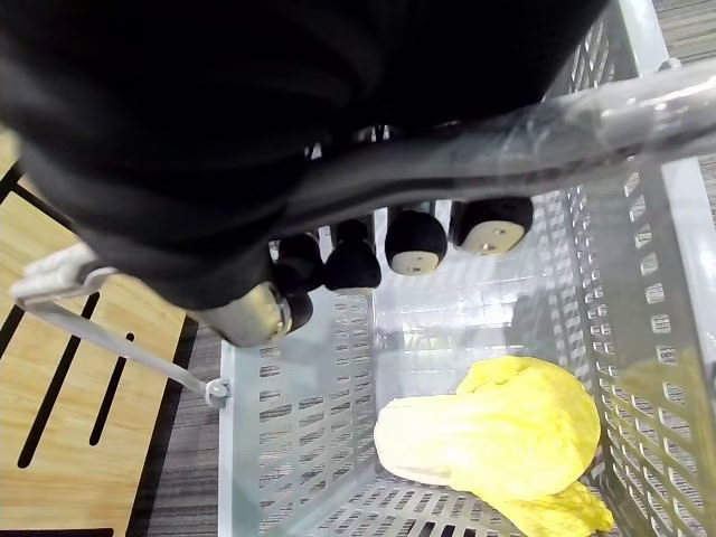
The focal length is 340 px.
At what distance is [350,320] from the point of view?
33.0 centimetres

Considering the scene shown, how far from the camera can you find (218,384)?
0.711 feet

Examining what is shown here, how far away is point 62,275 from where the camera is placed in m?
0.100

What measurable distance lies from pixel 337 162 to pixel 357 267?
50mm

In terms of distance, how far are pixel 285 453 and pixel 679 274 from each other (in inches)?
9.63

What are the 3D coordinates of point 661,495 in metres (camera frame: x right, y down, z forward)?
(0.154, 0.105, 0.162)

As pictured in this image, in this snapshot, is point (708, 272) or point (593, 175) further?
point (708, 272)

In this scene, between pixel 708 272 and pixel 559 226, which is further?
pixel 559 226

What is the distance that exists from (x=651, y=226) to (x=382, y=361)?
26.2cm

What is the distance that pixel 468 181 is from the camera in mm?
66

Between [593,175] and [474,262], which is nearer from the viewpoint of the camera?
[593,175]

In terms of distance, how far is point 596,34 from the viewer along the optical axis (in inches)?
6.13

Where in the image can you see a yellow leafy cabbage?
[492, 431]

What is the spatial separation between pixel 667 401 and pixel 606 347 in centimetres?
8.5

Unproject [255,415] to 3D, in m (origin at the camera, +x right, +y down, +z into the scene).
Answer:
(-0.063, 0.091, 0.228)

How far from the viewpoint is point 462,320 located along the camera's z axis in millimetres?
344

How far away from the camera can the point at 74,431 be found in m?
0.655

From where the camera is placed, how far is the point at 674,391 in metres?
0.140
